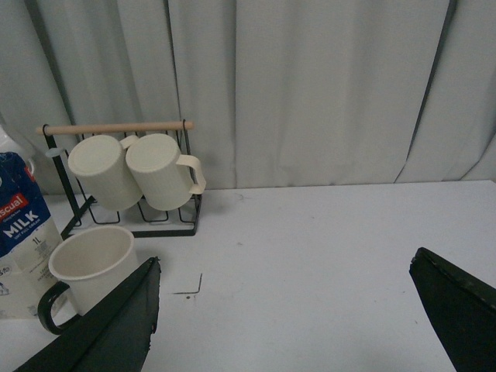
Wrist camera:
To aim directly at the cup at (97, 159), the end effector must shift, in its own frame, down.
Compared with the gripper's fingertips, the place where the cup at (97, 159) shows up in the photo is higher.
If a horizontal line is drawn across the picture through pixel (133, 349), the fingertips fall above it.
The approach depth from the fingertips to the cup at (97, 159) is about 31.6 centimetres.
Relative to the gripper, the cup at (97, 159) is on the left.
